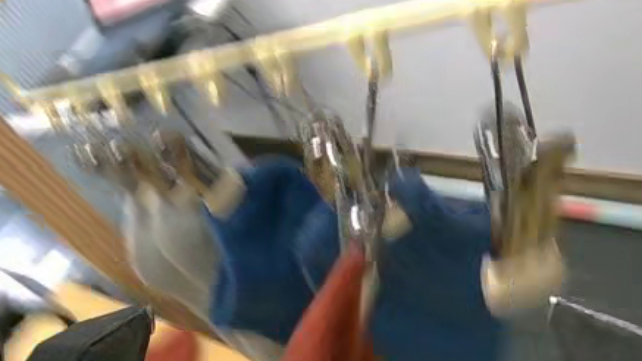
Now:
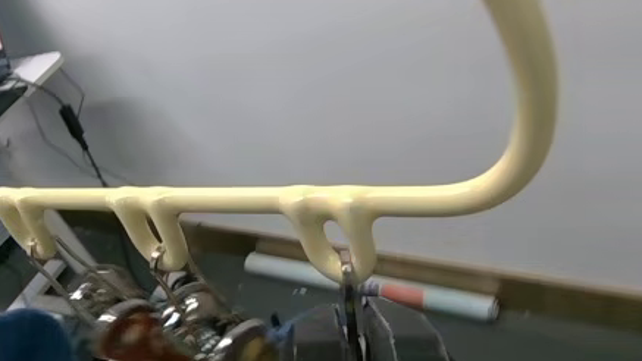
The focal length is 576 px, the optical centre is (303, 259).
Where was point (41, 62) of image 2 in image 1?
out of view
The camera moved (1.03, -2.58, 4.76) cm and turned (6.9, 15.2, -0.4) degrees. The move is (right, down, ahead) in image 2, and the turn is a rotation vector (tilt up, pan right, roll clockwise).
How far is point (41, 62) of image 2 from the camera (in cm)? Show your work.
In image 1: out of view, so can't triangulate
Depth ≈ 101.9 cm
